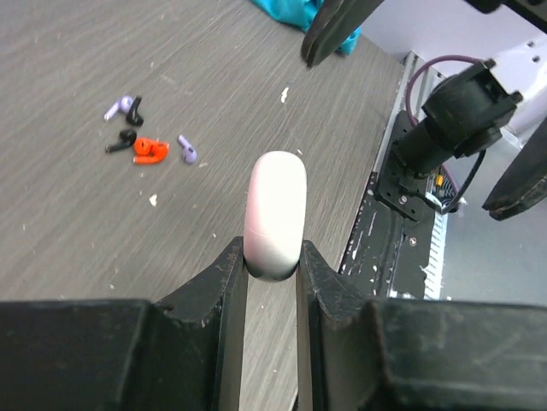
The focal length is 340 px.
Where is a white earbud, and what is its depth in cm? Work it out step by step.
Pixel: (278, 186)
Edge pixels: (268, 280), (281, 151)
Apparent span = sqrt((281 - 268)**2 + (280 - 151)**2) = 130 px
Actual span ~ 4.4 cm
Distance from the camera = focal length * actual span / apparent span = 340 * 4.4 / 130 = 11.5 cm
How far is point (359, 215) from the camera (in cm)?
39.9
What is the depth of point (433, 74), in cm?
66.0
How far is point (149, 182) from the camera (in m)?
0.31
